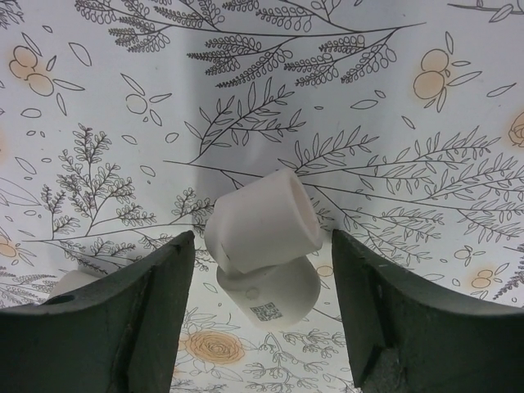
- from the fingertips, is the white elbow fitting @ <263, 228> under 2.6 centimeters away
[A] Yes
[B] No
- B
